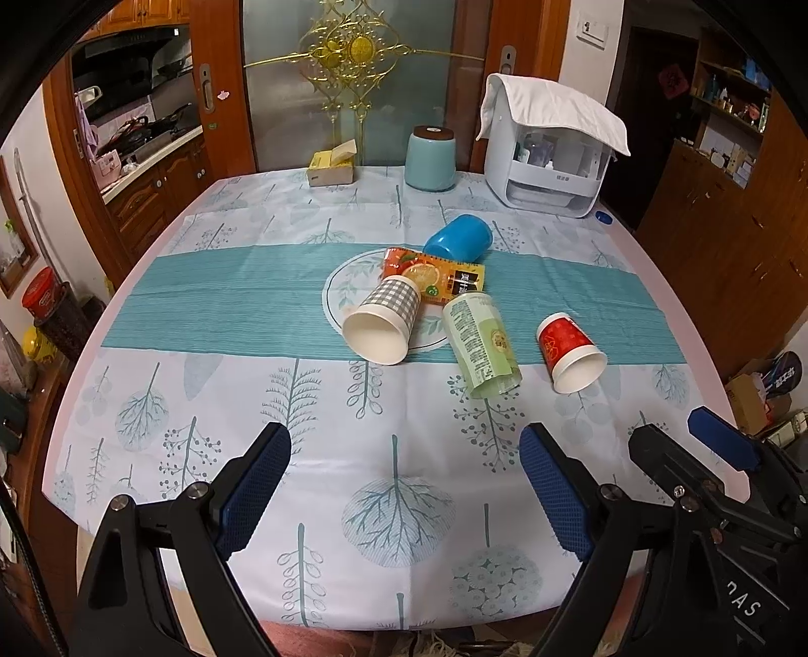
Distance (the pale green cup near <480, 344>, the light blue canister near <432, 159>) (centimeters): 46.4
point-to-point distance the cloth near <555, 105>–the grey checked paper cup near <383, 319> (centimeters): 53.7
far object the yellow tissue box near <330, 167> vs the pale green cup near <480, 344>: yellow tissue box
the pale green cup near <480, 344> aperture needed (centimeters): 5.9
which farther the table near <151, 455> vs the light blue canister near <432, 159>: light blue canister
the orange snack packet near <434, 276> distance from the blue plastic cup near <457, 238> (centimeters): 9.4
